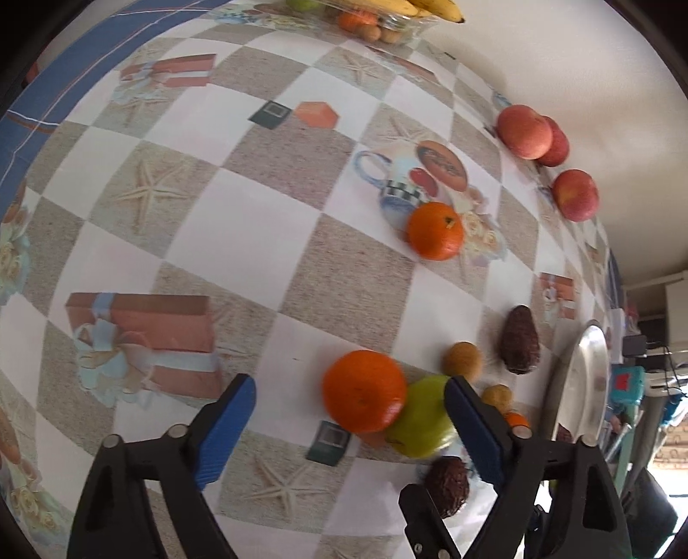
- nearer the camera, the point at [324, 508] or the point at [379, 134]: The point at [324, 508].
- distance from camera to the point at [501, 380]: 18.0 centimeters.
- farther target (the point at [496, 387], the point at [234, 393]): The point at [496, 387].
